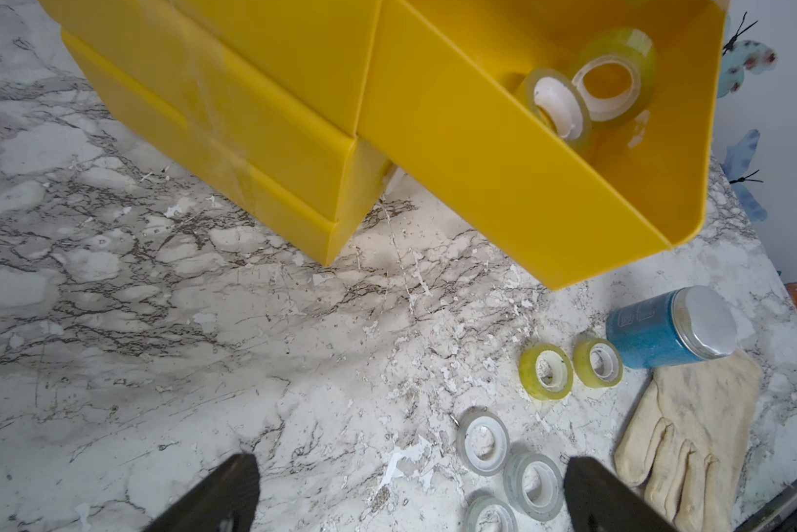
**Question:** Work out how far the gripper fingertips are from the blue tin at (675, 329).
A) 202 mm
B) 307 mm
**Answer:** B) 307 mm

**Question:** what's the side-to-side gap from the fingers to the cream glove
A) right: 282 mm
B) left: 282 mm
**Answer:** A) right: 282 mm

**Question:** Is the yellow-green tape roll at (544, 359) on the gripper's right or left side?
A) left
B) right
**Answer:** B) right

